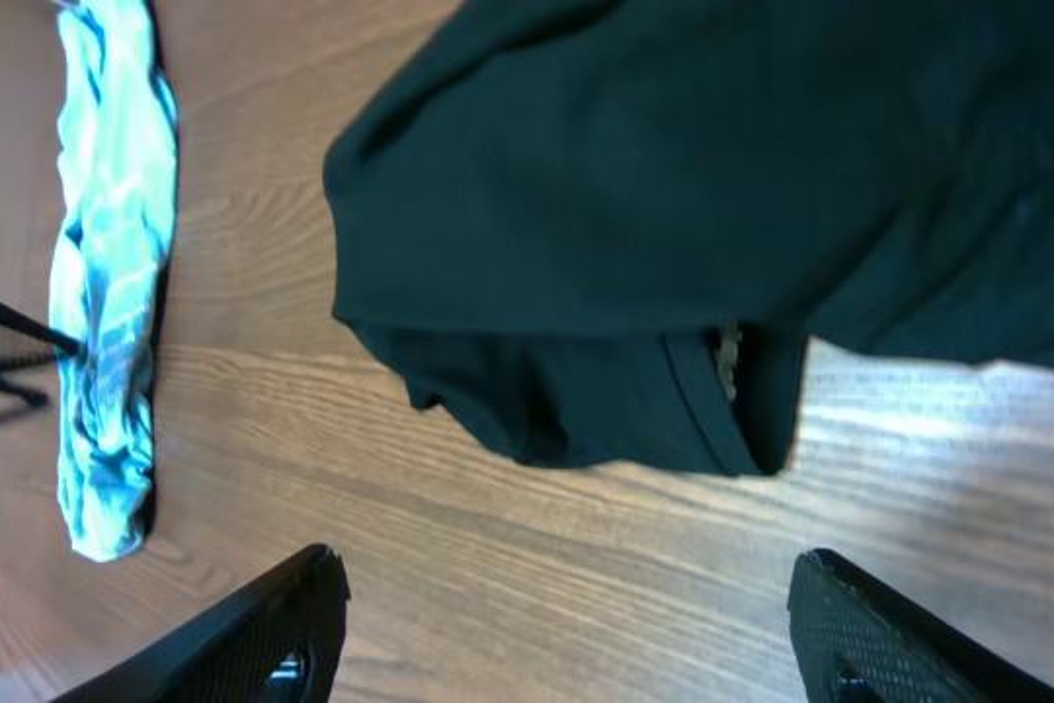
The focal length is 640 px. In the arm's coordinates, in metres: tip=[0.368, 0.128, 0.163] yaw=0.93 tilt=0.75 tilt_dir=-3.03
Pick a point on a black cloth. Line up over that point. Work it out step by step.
Black cloth: at (873, 174)
Spot straight below the gripper: (814, 478)
Error right in the picture ≈ 0.030 m
Error up in the picture ≈ 0.096 m
Picture right, in the arm's axes = (cos(yaw), sin(yaw)) = (cos(0.93), sin(0.93)) = (0.598, 0.802)
Picture up, in the arm's axes = (-sin(yaw), cos(yaw)) = (-0.802, 0.598)
Move = error right × picture right + error up × picture up = 0.030 × (0.598, 0.802) + 0.096 × (-0.802, 0.598) = (-0.059, 0.081) m
New position = tip + move = (0.368, 0.128) + (-0.059, 0.081) = (0.309, 0.209) m
Distance to move = √((-0.059)² + 0.081²) = 0.100 m
Lined up already (within 0.02 m)? 0.100 ≥ 0.02, so no
